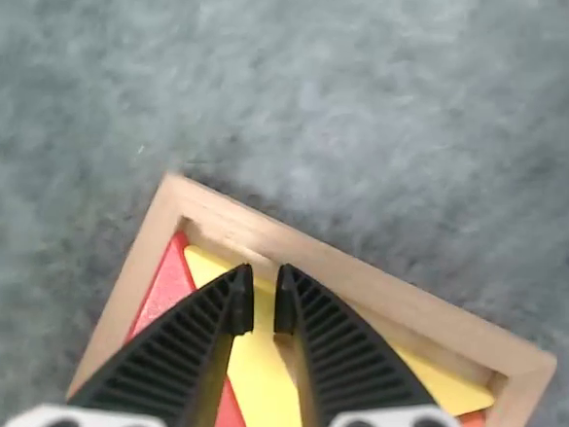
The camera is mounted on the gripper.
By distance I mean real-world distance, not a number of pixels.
The distance separating pixel <447, 322> and pixel <500, 108> is roughly 6.3 cm.
The distance between the lens and pixel <176, 52> is 13.5 cm.
The range from the camera to pixel <394, 298> is 12.8 cm.
The estimated depth of pixel <447, 322> from the camera is 12.6 cm.
